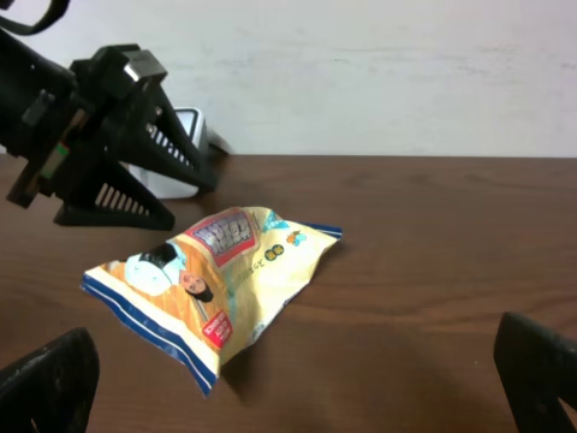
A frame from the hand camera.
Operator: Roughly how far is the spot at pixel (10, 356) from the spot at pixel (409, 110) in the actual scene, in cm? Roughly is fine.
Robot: roughly 52 centimetres
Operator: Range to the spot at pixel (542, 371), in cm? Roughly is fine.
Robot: The spot at pixel (542, 371) sits about 8 centimetres away.
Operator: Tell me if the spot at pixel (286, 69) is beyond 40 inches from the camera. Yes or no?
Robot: No.
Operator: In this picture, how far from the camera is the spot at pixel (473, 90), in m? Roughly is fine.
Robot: The depth is 0.52 metres.
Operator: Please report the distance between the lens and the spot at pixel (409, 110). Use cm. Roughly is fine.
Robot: About 54 centimetres from the camera.
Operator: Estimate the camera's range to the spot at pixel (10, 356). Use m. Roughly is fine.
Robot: Close to 0.31 metres.
